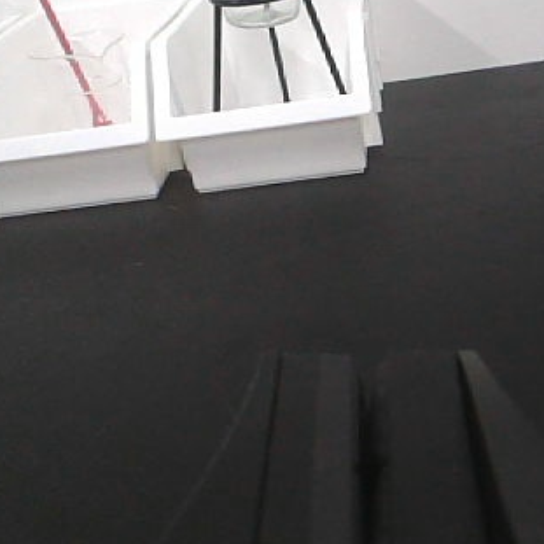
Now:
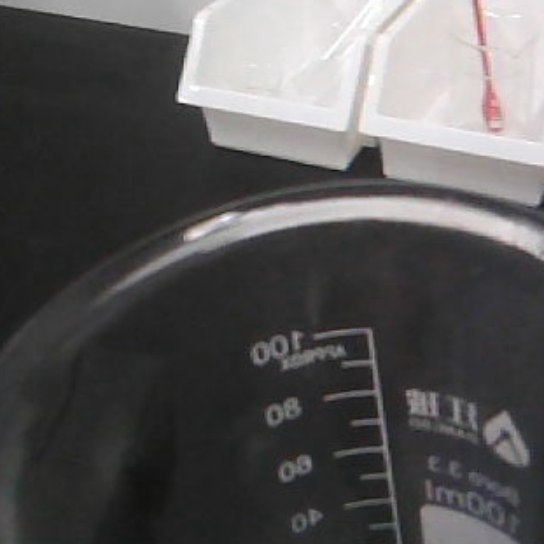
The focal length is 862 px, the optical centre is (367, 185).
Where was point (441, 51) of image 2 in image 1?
[35, 85]
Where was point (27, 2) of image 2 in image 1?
out of view
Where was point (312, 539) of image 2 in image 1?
out of view
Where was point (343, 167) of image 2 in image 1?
out of view
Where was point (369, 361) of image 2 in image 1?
out of view
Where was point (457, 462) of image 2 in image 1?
out of view
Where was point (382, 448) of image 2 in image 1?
out of view
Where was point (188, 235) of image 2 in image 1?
out of view
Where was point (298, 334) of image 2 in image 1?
out of view
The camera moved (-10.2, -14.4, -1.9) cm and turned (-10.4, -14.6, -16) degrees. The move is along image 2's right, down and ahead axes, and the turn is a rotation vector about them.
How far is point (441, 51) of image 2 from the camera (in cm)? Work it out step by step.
Match in image 1: (35, 85)
Lens distortion: small
Corrected for the turn = (35, 85) rotated by (10.4, 14.6, 16) degrees = (319, -125)
Shift in y = -125 − 51 = -176 px
Pixels from centre = -125 − 185 = -310 px
Depth = (focal length × move down − pixels from centre × move ahead) ÷ shift = (862 × (-14.4) − (-310) × (-1.9)) ÷ (-176) = (-12412.8 − 589) ÷ (-176) = -13001.8 ÷ (-176) = 73.9 cm
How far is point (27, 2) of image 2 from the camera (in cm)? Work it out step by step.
Match in image 1: out of view, so can't triangulate
Depth ≈ 102.3 cm
